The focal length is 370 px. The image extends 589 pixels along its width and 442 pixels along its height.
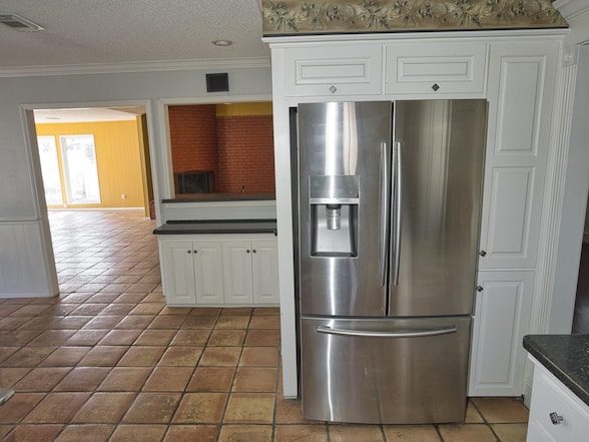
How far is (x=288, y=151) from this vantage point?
6.60ft

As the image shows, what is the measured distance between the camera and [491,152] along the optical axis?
1979mm

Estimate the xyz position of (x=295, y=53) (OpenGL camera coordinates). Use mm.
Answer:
(1, 853, -1889)

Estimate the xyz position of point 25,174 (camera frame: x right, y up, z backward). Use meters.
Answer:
(-2.80, 0.48, -3.82)

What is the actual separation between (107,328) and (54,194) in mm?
8730

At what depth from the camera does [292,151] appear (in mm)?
2096

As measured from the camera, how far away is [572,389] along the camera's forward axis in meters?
1.00

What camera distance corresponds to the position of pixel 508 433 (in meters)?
2.02

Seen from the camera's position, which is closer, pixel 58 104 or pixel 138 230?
pixel 58 104

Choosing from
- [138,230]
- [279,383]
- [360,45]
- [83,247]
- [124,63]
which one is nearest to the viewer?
[360,45]

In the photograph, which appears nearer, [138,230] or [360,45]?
[360,45]

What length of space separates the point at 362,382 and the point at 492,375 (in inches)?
31.8

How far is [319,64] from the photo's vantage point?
6.21 ft

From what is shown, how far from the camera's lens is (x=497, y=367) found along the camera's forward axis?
2.18 m

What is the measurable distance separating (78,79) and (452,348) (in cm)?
399

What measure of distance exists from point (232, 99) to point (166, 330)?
7.36ft

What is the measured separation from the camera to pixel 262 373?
2.61 m

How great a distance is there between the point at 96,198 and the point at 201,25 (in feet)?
29.6

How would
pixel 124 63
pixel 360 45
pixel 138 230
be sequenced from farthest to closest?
pixel 138 230, pixel 124 63, pixel 360 45

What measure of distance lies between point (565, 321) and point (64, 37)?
3.79 meters

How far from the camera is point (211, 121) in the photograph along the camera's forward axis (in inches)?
264

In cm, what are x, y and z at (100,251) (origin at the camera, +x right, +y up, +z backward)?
(-319, -49, -604)

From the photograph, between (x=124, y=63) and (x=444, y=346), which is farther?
(x=124, y=63)
